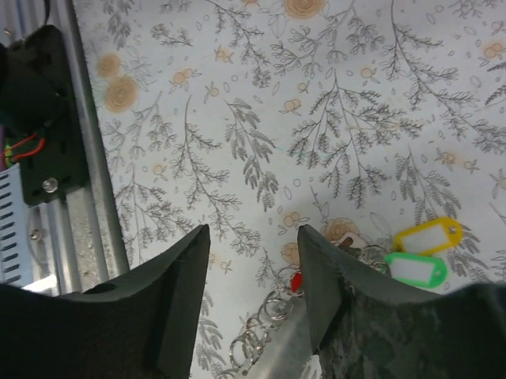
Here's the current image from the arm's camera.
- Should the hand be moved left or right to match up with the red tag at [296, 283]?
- right
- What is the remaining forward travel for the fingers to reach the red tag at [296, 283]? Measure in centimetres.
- 1.6 cm
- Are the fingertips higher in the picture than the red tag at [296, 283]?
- yes
